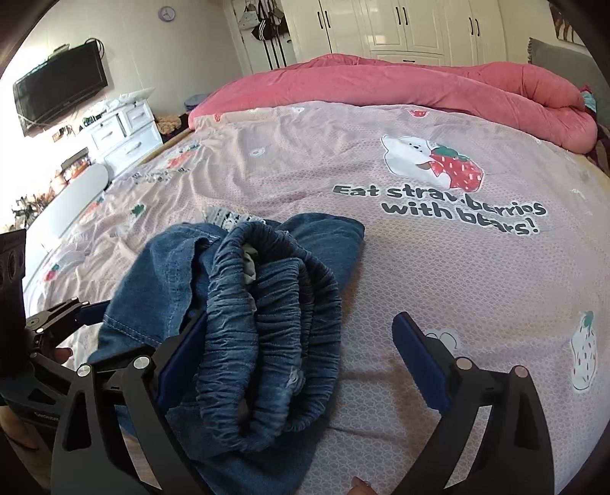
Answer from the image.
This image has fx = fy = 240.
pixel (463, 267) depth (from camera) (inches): 6.0
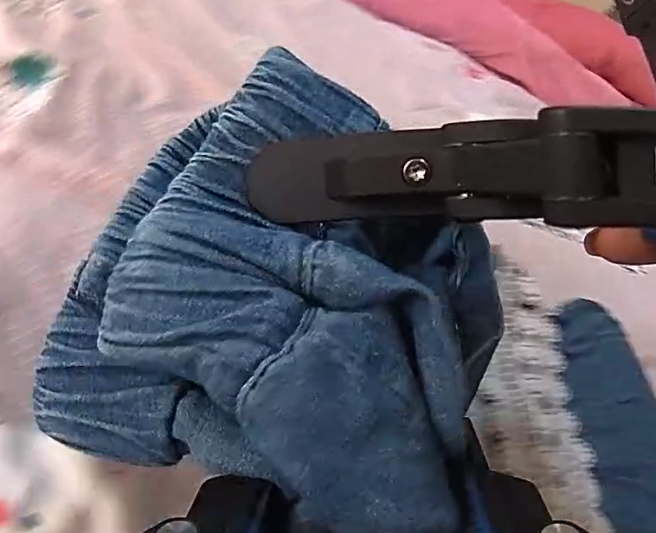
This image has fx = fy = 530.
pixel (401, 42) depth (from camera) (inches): 25.0
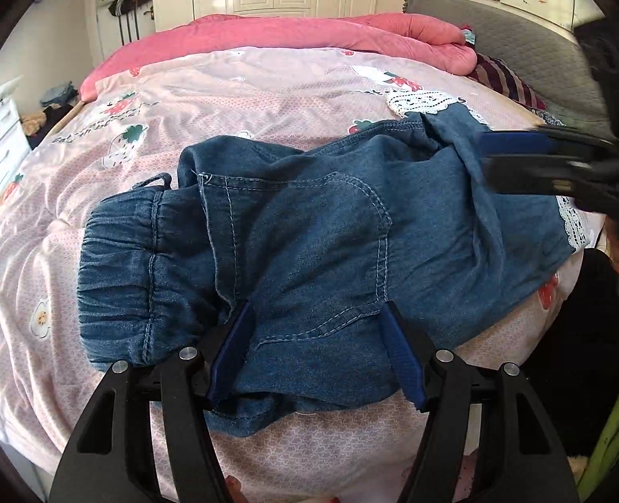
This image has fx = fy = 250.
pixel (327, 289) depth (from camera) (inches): 4.7
